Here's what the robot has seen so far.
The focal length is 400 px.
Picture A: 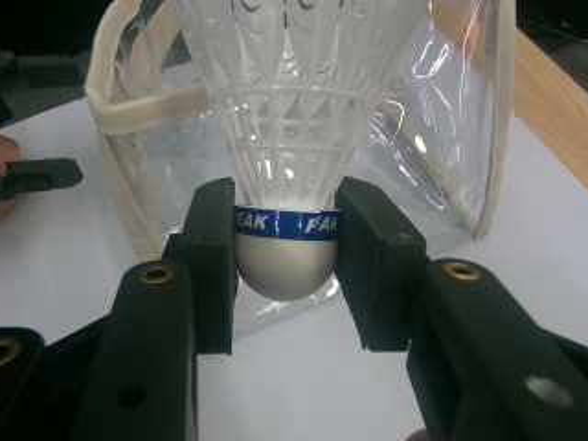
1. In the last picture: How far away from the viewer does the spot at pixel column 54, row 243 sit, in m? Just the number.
0.320
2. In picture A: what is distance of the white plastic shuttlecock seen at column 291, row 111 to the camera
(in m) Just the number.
0.079
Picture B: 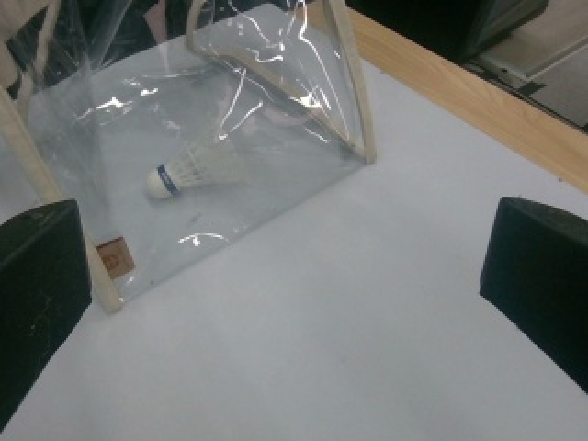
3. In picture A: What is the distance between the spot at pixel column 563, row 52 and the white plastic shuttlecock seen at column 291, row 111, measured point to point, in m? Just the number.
1.659
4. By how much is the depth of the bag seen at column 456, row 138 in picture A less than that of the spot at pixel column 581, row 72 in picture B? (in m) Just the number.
1.248
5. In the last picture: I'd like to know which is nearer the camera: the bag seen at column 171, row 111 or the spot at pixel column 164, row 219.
spot at pixel column 164, row 219
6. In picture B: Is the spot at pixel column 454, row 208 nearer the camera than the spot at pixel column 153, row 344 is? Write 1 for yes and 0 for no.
0
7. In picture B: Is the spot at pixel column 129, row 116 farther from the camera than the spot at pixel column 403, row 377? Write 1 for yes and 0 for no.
1
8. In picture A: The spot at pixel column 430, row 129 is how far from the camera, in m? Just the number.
0.374
